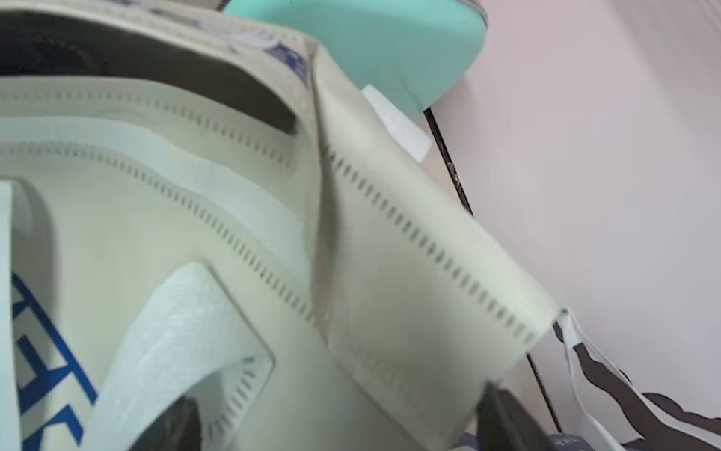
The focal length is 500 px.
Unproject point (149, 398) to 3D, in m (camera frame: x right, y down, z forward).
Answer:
(-0.044, 0.032, 0.110)

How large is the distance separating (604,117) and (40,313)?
1.720 ft

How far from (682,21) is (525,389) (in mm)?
358

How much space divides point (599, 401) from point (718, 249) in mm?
184

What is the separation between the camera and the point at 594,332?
552 millimetres

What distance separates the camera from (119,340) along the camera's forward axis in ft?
0.399

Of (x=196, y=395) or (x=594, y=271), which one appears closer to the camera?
(x=196, y=395)

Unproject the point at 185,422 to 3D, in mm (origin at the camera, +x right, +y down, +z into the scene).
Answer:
(-31, 31, 93)

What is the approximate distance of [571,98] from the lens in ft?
1.760

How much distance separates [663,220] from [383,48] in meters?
0.320

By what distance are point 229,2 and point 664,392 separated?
1.648 feet

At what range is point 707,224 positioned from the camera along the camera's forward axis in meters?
0.468

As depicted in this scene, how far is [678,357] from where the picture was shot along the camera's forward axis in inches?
19.77

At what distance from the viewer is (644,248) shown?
50.8cm

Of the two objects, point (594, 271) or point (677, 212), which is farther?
point (594, 271)

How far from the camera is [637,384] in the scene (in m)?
0.530

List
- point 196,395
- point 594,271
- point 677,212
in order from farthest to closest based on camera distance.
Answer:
1. point 594,271
2. point 677,212
3. point 196,395

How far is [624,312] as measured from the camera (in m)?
0.529

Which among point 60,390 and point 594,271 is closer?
point 60,390

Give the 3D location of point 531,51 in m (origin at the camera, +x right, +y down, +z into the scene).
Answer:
(0.194, -0.188, 0.562)

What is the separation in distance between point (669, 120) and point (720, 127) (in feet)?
0.129

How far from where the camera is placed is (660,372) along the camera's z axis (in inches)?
20.24

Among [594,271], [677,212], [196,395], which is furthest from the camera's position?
[594,271]
